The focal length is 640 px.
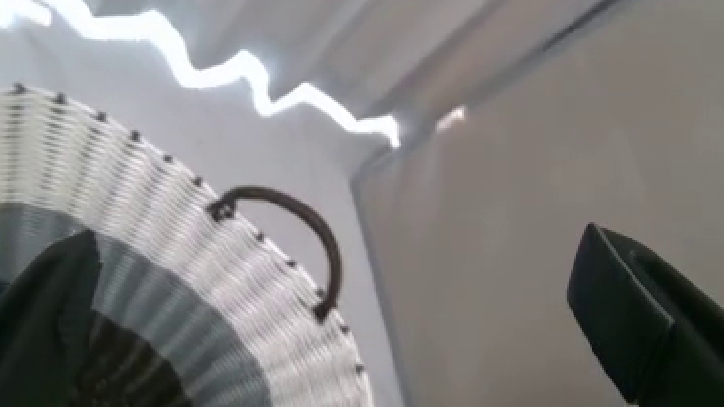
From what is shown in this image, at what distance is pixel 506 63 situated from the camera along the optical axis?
4.086 ft

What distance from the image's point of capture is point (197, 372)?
2.401 feet

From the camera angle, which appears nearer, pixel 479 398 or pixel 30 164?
pixel 30 164

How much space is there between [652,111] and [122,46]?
2.954ft

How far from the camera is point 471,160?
125.5 centimetres

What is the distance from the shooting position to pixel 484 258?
1.19 meters

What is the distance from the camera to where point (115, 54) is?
3.714ft

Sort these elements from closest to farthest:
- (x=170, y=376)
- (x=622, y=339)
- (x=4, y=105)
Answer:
(x=622, y=339) < (x=4, y=105) < (x=170, y=376)

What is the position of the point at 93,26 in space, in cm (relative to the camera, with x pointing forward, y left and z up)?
(111.5, 47.9, 31.6)

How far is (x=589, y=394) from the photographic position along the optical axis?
40.32 inches

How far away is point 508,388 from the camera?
3.645 feet

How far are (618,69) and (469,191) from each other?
12.59 inches

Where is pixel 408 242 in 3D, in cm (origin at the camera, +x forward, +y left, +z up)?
(131.3, -9.0, -8.0)

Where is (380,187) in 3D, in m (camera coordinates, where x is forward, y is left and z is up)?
(1.391, -0.036, 0.033)

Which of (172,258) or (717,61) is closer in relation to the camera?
(172,258)

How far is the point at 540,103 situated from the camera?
3.884 ft

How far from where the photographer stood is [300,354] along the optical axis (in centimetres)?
62.3

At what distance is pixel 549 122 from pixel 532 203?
0.14 metres

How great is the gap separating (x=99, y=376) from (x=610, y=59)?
0.93 m

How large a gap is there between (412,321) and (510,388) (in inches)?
9.51

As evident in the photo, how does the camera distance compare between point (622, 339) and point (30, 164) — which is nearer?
point (622, 339)

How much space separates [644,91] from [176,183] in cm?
79.1

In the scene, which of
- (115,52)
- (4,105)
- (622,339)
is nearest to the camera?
(622,339)
